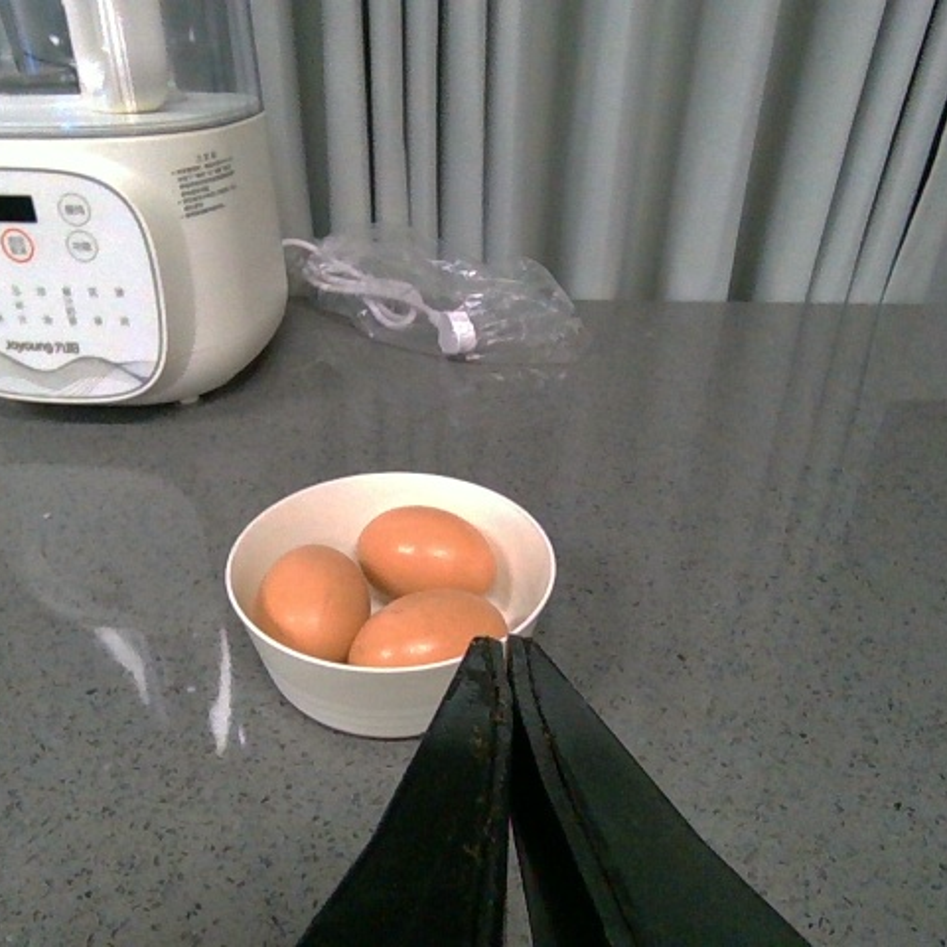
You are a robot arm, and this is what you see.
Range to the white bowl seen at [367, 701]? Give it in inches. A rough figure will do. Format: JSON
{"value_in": 10}
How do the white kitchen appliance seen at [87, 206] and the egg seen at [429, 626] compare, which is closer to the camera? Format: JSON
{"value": "egg"}
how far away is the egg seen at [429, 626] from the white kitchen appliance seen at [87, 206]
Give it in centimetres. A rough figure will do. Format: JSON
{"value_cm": 30}
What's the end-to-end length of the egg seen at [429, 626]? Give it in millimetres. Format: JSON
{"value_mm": 50}
